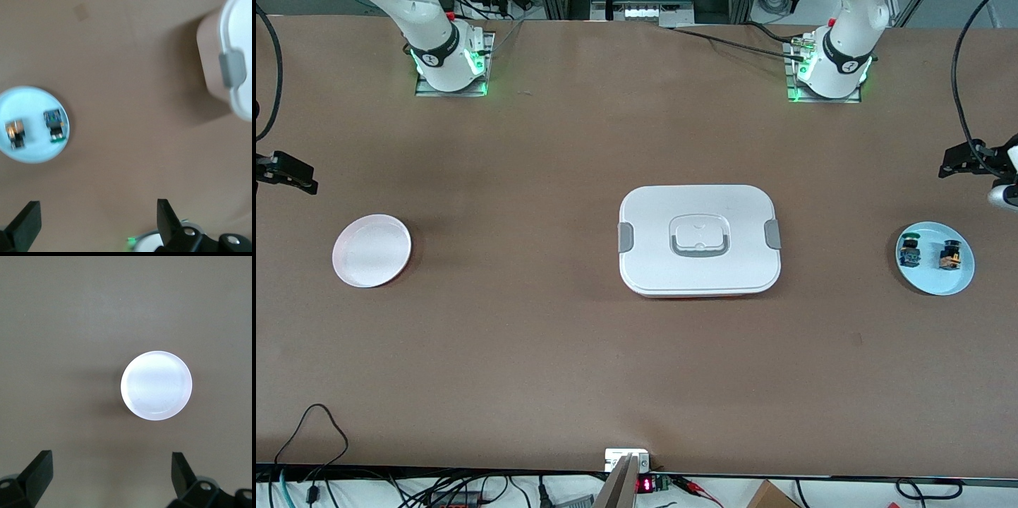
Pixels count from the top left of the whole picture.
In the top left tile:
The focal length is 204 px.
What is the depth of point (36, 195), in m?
0.556
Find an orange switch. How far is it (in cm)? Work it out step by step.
Location: (15, 133)
Opposite edges: (12, 121), (19, 147)
Apparent span = sqrt((19 - 12)**2 + (147 - 121)**2) = 27 px
Actual span ~ 6.4 cm
Distance from the camera = focal length * actual span / apparent span = 204 * 6.4 / 27 = 48.4 cm
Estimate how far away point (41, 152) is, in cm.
51.2
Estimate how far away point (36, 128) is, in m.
0.495
